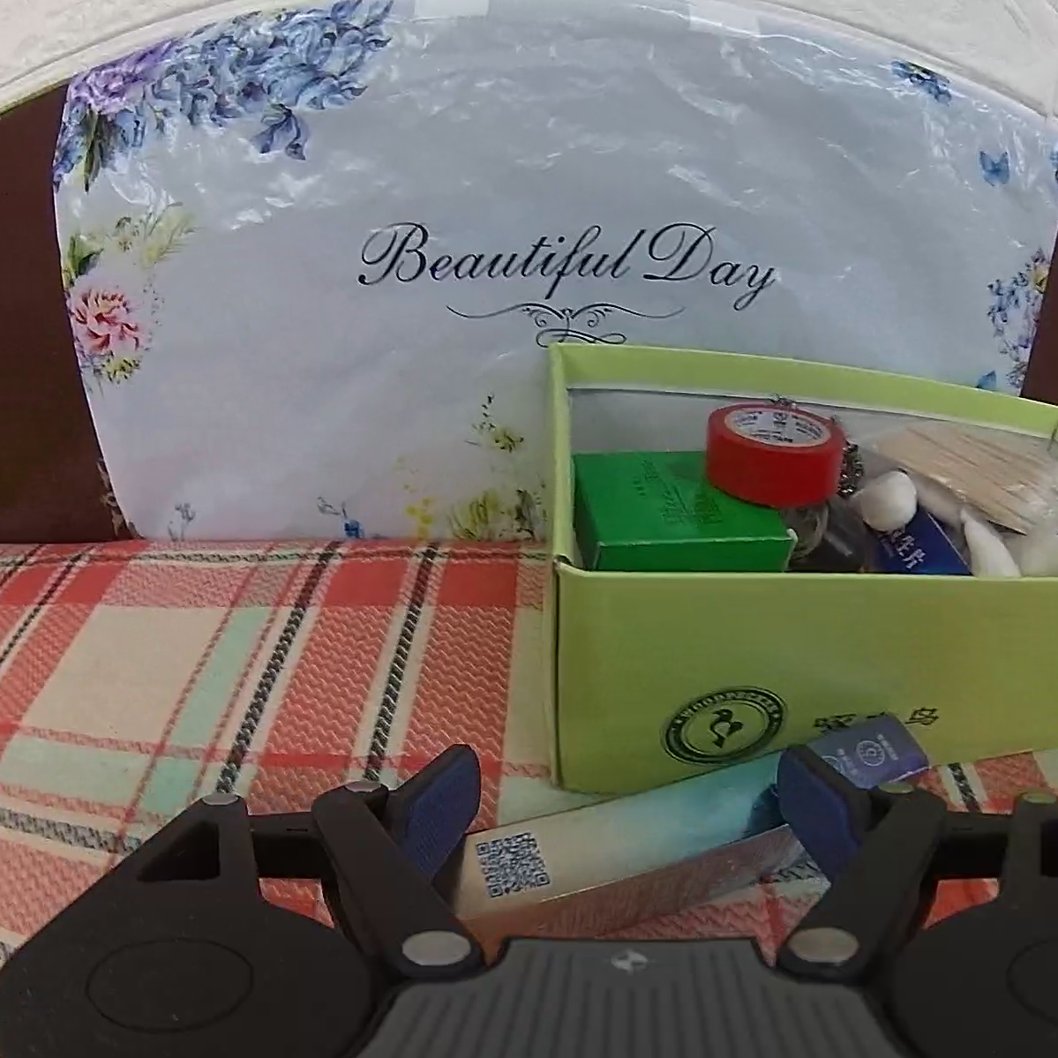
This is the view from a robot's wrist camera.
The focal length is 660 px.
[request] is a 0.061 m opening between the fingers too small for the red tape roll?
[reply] no
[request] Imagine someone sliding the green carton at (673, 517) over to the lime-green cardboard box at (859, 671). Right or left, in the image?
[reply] right
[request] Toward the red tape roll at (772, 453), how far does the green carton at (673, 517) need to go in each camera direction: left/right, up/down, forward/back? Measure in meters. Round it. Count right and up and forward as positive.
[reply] (0.03, 0.02, 0.00)
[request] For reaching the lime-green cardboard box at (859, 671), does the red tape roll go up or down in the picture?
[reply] down
